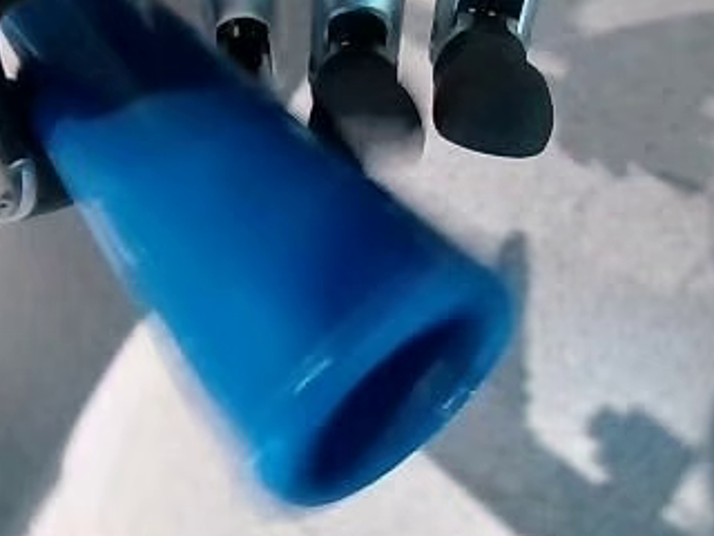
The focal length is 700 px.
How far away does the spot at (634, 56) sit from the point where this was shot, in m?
Approx. 0.412 m.
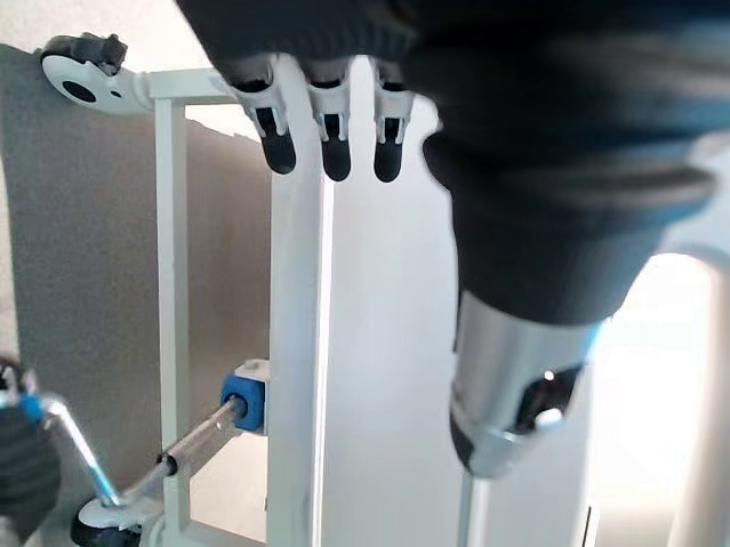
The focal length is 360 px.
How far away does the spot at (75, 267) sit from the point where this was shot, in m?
Approx. 0.510 m.
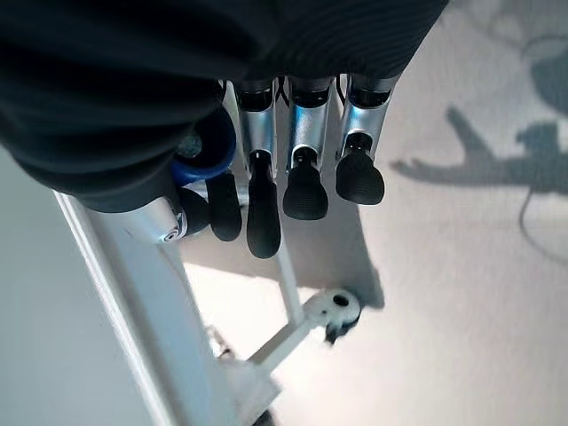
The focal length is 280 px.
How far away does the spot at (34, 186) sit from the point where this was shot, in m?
Approx. 0.161 m.
